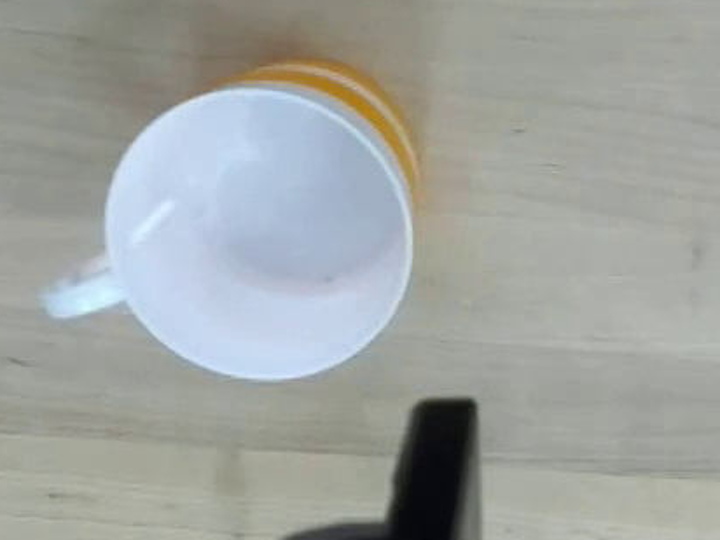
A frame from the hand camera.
Pixel 685,310 has a depth from the camera of 15.6 inches.
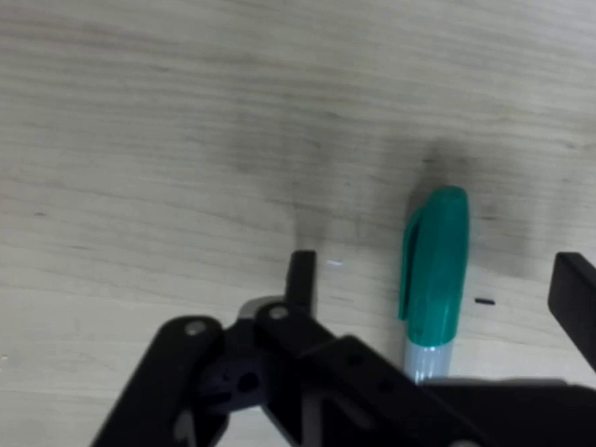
Pixel 321,352 has a depth from the camera of 3.7 inches.
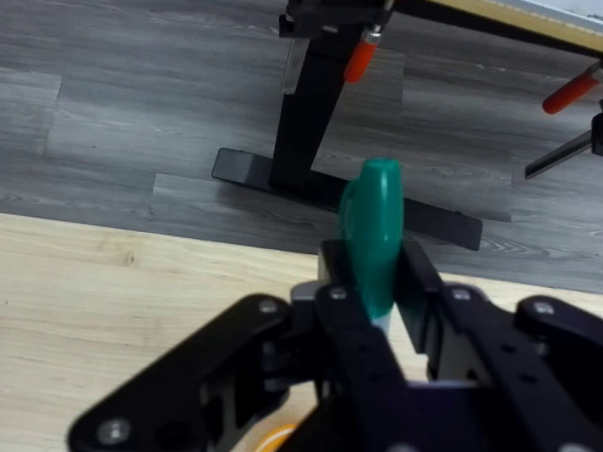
Pixel 376,429 has a depth from the camera of 2.9 inches.
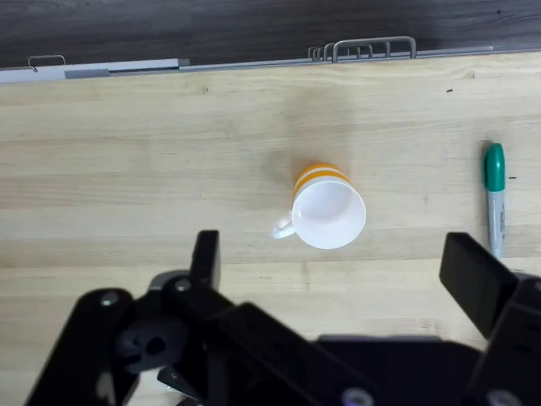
Pixel 442,143 has a depth from the camera of 18.4 inches.
